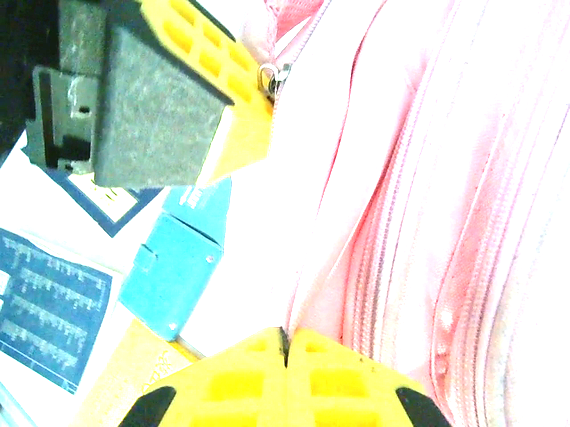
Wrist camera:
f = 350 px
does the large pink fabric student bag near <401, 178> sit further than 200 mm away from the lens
no
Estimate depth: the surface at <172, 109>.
around 100 mm
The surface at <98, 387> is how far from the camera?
around 350 mm
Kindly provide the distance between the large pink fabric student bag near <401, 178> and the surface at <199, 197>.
around 282 mm
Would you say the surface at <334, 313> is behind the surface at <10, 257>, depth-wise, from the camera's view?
no
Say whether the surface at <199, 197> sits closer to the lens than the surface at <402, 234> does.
no
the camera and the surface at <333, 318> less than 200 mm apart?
yes
